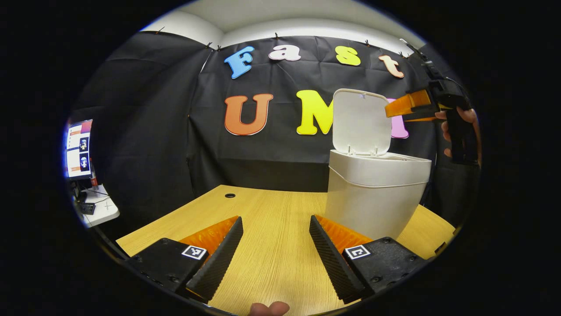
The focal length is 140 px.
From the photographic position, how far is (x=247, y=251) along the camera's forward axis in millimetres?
266

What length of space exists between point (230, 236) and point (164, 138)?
2.550ft

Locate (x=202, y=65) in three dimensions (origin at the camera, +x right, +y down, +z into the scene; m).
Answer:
(-0.561, -0.809, 0.679)

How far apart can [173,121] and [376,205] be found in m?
0.94

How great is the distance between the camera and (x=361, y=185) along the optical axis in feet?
0.59

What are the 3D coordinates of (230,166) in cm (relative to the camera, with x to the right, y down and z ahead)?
(-27.5, 3.2, 77.3)

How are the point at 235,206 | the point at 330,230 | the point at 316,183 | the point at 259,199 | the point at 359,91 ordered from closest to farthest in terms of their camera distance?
the point at 330,230
the point at 359,91
the point at 235,206
the point at 259,199
the point at 316,183

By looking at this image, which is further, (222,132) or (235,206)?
(222,132)

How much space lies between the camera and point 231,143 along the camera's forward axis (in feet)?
2.49

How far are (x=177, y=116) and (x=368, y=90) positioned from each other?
1.17 meters

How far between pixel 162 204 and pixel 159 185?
130 millimetres

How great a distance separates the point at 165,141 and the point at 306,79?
0.90 meters

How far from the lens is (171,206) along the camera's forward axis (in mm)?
612

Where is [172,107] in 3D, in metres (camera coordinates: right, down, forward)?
(-0.612, -0.354, 0.573)

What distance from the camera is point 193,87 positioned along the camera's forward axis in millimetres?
688

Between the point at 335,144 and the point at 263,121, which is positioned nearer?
the point at 335,144

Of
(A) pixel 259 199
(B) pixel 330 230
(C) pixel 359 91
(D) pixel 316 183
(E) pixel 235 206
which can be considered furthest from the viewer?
(D) pixel 316 183

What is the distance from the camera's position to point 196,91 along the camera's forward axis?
0.70 meters

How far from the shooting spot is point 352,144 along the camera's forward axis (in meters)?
0.32

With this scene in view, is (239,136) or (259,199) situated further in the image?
(239,136)

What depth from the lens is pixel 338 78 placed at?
2.126 ft

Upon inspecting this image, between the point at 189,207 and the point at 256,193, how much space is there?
33.6cm

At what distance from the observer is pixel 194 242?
7.7 centimetres
